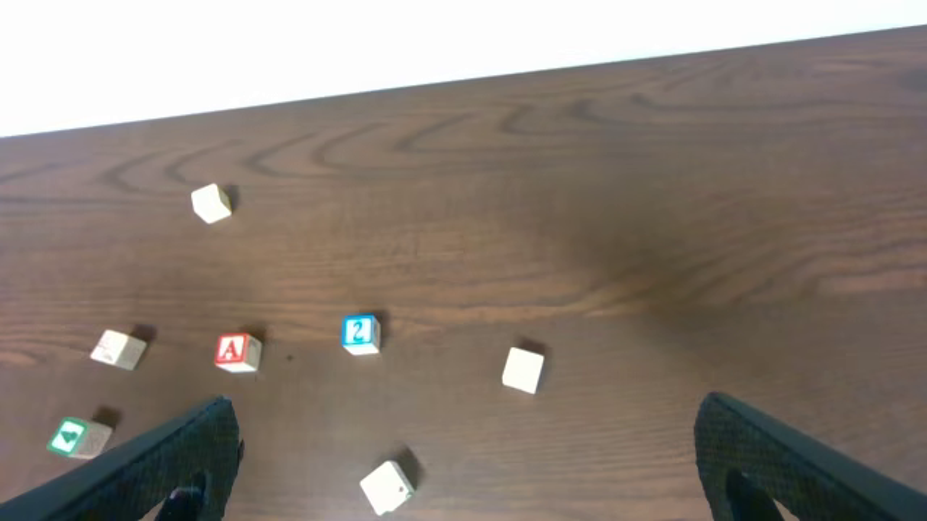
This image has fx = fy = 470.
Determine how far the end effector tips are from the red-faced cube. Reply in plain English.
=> The distance separating the red-faced cube from the fingertips is 42.5 centimeters.
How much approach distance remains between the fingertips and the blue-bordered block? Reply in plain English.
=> To be level with the blue-bordered block, the gripper must still advance 31.3 centimeters.
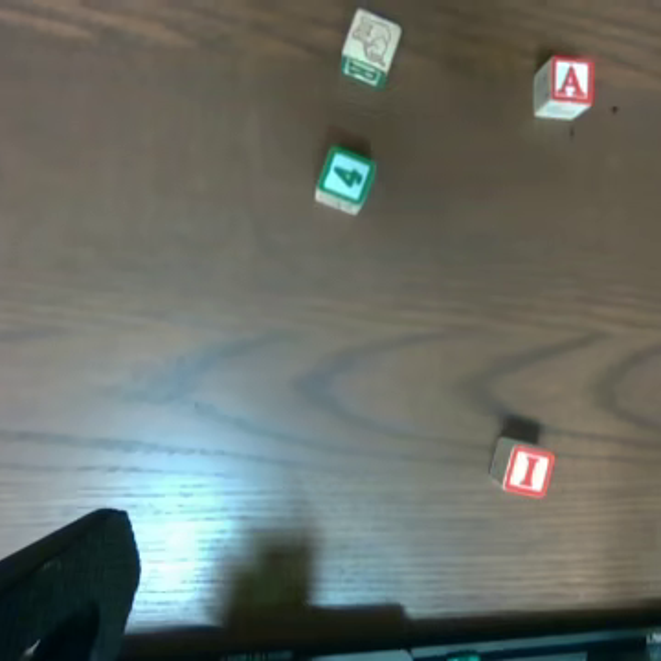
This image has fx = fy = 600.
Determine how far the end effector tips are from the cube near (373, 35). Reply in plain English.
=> The distance separating the cube near (373, 35) from the fingertips is 34.7 centimeters.
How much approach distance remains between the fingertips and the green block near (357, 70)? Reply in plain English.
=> To be level with the green block near (357, 70), the gripper must still advance 34.5 centimeters.
